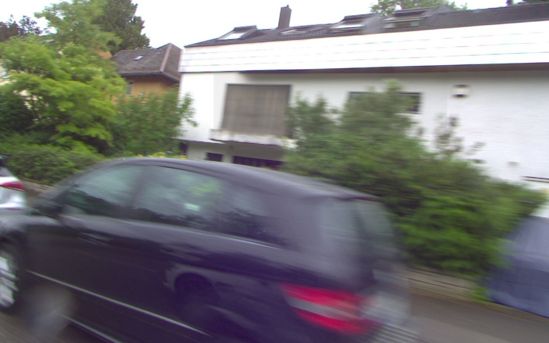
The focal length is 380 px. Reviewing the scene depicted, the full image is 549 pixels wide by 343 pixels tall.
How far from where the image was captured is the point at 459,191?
236 inches

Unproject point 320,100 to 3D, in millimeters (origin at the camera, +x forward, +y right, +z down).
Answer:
(8536, 1007, -1504)

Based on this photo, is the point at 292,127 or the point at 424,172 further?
the point at 292,127

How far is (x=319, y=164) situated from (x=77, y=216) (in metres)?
4.81

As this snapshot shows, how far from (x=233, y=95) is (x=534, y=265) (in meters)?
11.6

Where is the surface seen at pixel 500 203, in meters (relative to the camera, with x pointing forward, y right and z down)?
(5.85, 3.43, 0.47)

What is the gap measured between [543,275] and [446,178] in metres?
1.90

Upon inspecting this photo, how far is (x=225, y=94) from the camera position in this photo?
1523 centimetres

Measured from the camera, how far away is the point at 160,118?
44.7 ft

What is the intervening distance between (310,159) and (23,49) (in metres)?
13.8

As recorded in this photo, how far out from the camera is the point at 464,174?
6.14m

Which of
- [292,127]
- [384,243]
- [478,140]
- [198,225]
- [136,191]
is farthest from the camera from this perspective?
[478,140]

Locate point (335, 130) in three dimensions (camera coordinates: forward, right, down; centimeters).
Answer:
(859, 136, -88)

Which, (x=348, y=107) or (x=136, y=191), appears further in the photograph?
(x=348, y=107)

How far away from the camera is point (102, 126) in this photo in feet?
52.2

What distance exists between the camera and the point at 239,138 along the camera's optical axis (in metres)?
13.8

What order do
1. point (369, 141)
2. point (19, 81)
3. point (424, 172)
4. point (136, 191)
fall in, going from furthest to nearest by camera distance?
1. point (19, 81)
2. point (369, 141)
3. point (424, 172)
4. point (136, 191)

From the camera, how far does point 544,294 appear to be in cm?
560

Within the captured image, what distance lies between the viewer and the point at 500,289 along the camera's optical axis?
5.89m

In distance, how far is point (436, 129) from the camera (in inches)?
458

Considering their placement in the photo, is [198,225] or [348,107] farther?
[348,107]

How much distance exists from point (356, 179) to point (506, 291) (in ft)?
9.25

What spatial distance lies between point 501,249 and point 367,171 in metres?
2.30
